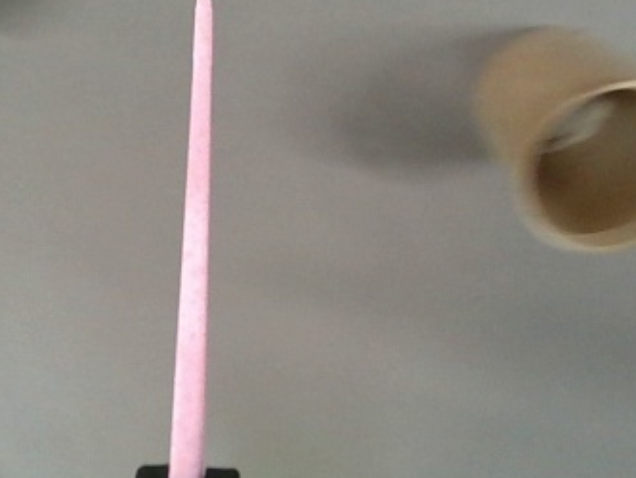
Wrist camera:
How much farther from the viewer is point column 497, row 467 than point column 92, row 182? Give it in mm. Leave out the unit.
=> 99
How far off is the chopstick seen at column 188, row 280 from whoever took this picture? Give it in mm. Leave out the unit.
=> 161
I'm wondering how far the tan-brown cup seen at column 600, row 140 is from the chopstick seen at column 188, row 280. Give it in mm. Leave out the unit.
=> 318
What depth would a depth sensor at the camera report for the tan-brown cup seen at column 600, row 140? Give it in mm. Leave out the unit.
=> 416
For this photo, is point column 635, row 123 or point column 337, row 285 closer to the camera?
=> point column 635, row 123
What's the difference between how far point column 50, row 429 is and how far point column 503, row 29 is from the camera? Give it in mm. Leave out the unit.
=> 143
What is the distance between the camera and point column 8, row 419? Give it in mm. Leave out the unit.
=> 571
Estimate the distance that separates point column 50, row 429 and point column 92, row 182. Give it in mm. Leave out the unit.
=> 224
